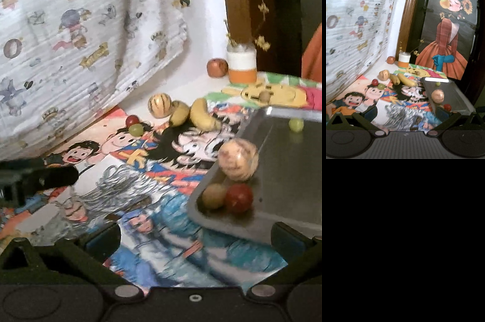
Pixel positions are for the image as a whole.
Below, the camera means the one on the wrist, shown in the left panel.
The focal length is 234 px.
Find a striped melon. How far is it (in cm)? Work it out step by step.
Location: (238, 160)
Edges: (218, 150), (256, 169)
Size in pixels = √((256 - 218)² + (169 - 150)²) = 42 px
Physical size ≈ 5.3 cm
Distance = focal length × physical size / size in pixels = 234 × 5.3 / 42 = 29.5 cm
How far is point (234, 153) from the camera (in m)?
0.276
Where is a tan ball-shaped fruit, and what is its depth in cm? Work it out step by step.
Location: (213, 196)
Edges: (210, 210), (215, 182)
Size in pixels = √((215 - 210)² + (210 - 182)²) = 28 px
Physical size ≈ 3.2 cm
Distance = focal length × physical size / size in pixels = 234 × 3.2 / 28 = 26.7 cm
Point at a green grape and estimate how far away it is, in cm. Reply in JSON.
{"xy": [296, 124], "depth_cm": 36.3}
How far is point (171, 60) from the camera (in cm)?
56.3
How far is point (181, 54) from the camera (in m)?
0.616
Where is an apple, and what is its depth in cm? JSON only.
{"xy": [217, 67], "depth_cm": 65.4}
